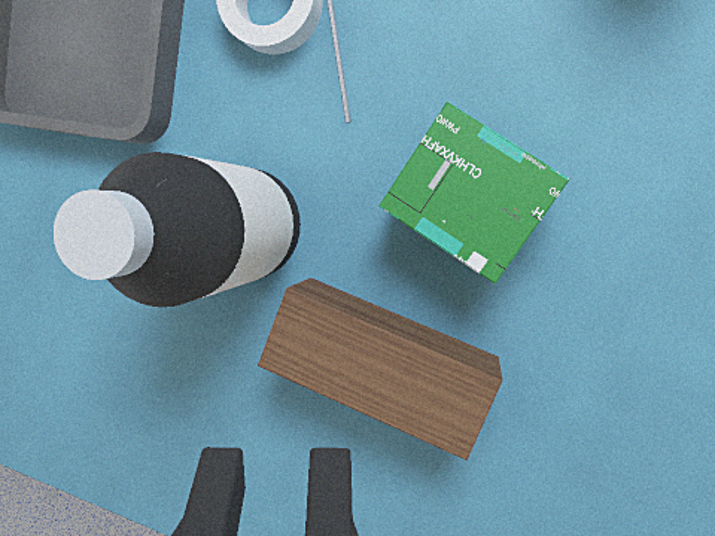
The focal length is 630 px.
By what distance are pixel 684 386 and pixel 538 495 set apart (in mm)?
93

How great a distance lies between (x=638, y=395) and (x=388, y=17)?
232mm

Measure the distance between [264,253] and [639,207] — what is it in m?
0.185

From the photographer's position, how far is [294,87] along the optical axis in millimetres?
341

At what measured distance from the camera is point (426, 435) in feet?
0.970

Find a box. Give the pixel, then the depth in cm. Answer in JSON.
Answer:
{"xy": [472, 192], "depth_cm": 28.2}

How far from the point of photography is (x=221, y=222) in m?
0.243

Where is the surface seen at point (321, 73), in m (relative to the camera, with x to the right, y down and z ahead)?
(-0.020, -0.104, 0.338)

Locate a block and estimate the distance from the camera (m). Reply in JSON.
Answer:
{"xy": [383, 365], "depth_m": 0.296}

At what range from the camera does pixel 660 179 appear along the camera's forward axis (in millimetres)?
314

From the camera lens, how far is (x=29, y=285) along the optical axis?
1.249 feet

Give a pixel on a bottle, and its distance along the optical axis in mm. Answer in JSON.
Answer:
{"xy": [178, 228], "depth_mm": 229}

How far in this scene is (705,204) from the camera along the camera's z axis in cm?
31.1

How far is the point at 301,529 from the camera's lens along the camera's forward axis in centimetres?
36.4

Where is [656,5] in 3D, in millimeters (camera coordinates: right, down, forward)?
(142, -126, 307)

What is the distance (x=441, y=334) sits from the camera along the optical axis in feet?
1.096

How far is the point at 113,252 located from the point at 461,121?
0.515 feet
